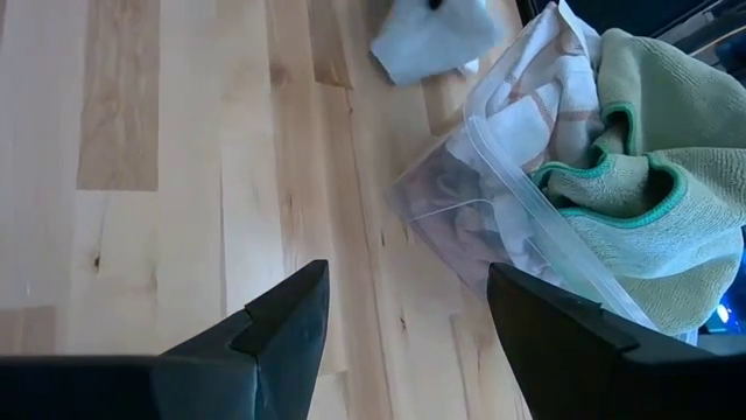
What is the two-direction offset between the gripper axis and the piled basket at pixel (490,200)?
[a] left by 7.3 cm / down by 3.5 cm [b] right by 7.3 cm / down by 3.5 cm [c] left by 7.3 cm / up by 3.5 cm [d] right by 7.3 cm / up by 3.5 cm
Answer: b
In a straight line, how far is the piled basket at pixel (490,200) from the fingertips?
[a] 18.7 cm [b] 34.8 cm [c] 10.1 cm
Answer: a
